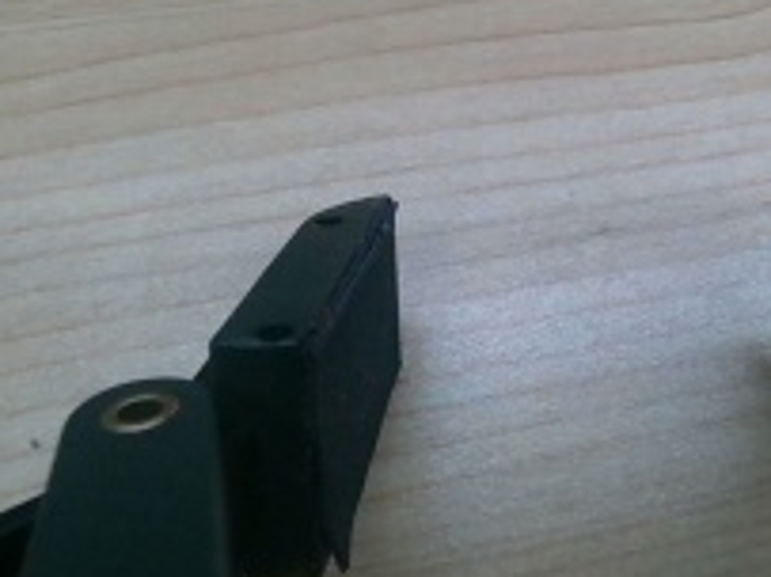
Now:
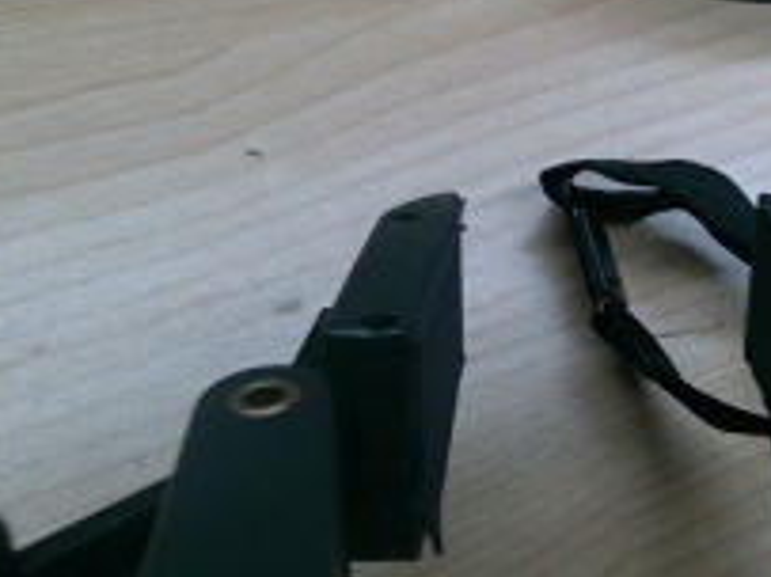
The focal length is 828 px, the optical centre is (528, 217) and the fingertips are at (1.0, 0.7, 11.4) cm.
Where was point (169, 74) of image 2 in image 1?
out of view
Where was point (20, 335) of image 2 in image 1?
[584, 211]
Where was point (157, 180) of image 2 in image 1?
[702, 78]
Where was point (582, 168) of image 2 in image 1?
out of view
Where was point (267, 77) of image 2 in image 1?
out of view
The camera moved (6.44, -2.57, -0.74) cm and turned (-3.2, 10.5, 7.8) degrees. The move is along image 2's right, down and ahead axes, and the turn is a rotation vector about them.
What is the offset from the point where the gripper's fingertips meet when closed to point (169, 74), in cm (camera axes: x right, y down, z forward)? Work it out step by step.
Same point in image 1: out of view, so can't triangulate
Depth by eye ≈ 15.4 cm
Right of the camera = (x − centre x) × depth ÷ focal length = (169 − 528) × 15.4 ÷ 828 = -6.7 cm
Down from the camera = (y − centre y) × depth ÷ focal length = (74 − 217) × 15.4 ÷ 828 = -2.7 cm
Offset = (right, down, depth) − fingertips = (-6.7, -2.7, 15.4) − (1.0, 0.7, 11.4) = (-7.7, -3.4, 4.0) cm
Between the fingers? no
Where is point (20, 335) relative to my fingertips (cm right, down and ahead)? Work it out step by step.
Same point in image 1: (584, 211)
Lens distortion: small
With the camera's turn undone = (584, 211) rotated by (3.2, -10.5, -7.8) degrees = (428, 167)
Shift in x = 428 − 20 = 408 px
Pixels from centre = 428 − 528 = -100 px
Depth = (focal length × move right − pixels from centre × move ahead) ÷ shift = (828 × 6.44 − (-100) × (-0.74)) ÷ 408 = (5332.32 − 74) ÷ 408 = 5258.32 ÷ 408 = 12.9 cm
Right of the camera = (x − centre x) × depth ÷ focal length = (20 − 528) × 12.9 ÷ 828 = -7.9 cm
Down from the camera = (y − centre y) × depth ÷ focal length = (335 − 217) × 12.9 ÷ 828 = 1.8 cm
Offset = (right, down, depth) − fingertips = (-7.9, 1.8, 12.9) − (1.0, 0.7, 11.4) = (-8.9, 1.1, 1.5) cm
Between the fingers? no
